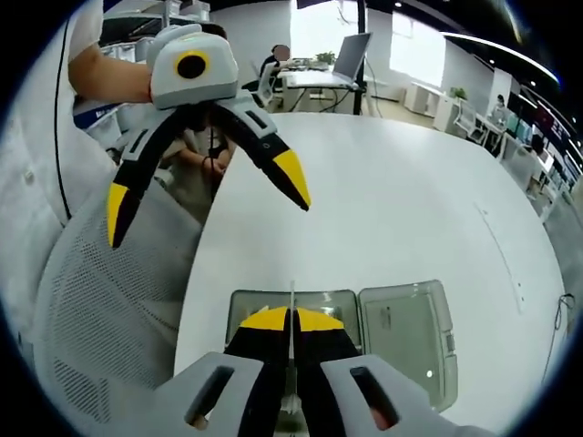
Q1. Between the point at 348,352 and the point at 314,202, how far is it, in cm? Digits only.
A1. 25.6

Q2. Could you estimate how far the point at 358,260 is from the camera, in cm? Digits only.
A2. 23.3

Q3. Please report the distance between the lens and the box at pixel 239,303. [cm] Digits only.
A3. 16.2

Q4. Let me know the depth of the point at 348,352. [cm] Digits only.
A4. 6.1

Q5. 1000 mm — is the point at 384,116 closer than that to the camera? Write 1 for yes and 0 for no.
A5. 0

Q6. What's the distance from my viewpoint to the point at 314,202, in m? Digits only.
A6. 0.302

